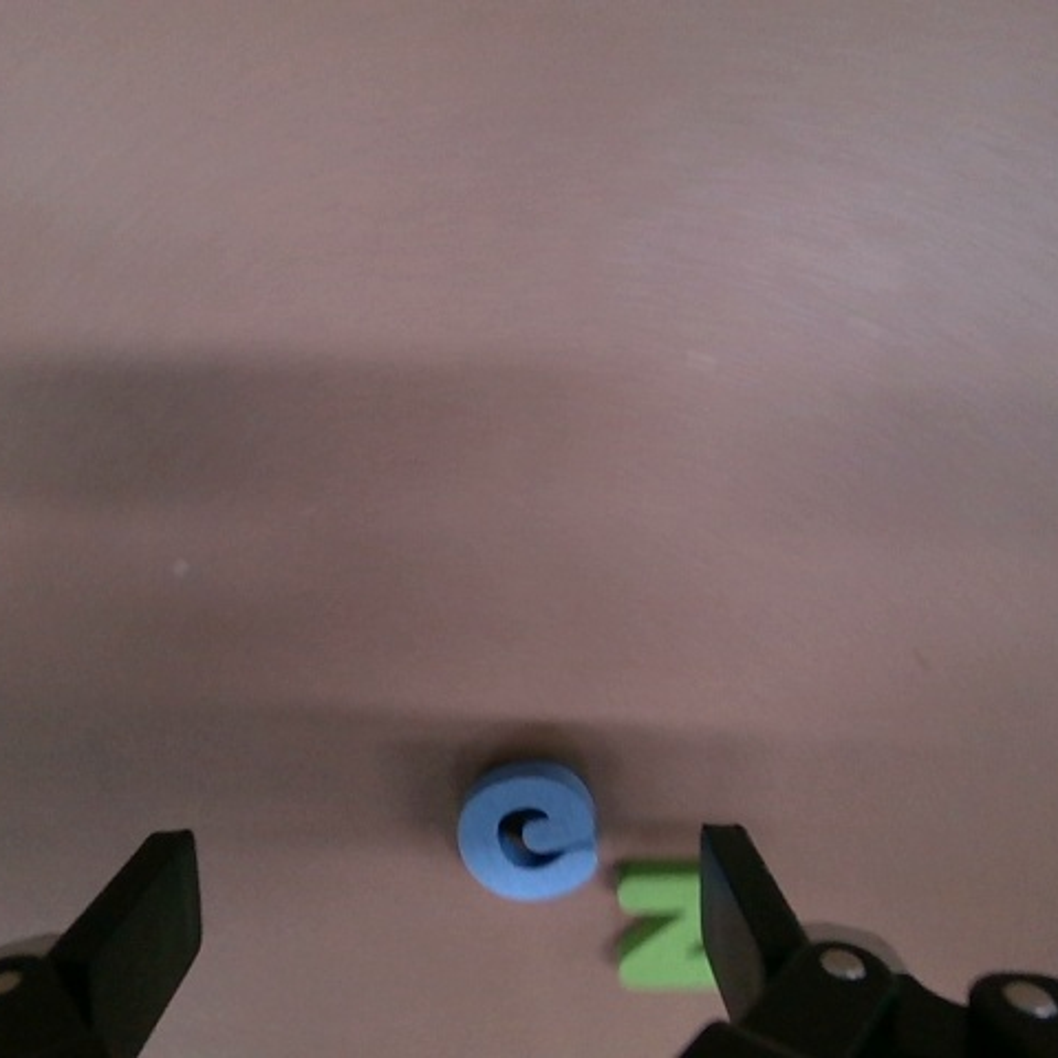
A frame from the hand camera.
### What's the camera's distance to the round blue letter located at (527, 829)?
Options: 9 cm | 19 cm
19 cm

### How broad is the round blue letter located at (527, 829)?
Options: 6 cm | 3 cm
3 cm

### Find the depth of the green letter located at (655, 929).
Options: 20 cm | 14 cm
20 cm

